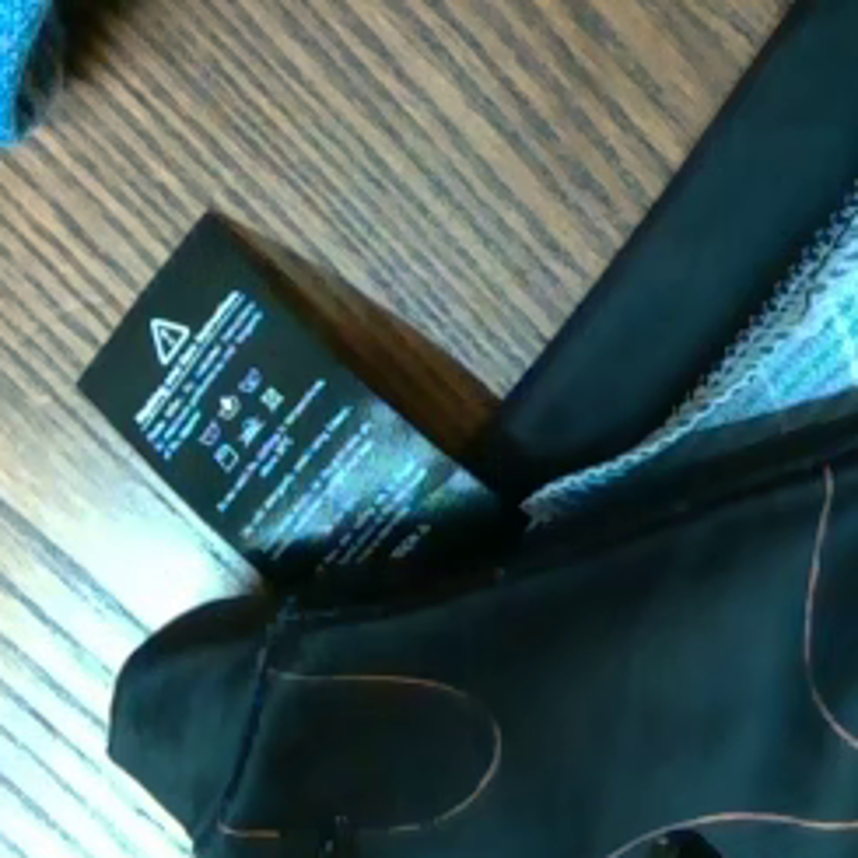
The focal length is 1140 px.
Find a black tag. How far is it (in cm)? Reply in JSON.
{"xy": [327, 488], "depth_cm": 13.9}
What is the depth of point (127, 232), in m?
0.139
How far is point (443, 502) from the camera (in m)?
0.138
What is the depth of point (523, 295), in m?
0.133
